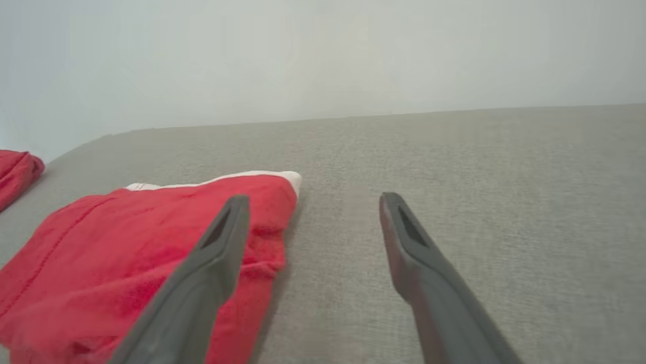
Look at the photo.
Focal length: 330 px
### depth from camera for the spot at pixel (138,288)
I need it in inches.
I'd say 6.2 inches.

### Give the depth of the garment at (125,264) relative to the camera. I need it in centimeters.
It's roughly 17.4 centimeters from the lens.

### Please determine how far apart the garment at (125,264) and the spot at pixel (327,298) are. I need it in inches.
approx 4.4 inches

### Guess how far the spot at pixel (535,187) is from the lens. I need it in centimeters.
About 22.2 centimeters from the camera.

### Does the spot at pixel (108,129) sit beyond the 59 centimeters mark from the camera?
yes

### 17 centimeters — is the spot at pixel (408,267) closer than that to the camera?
yes

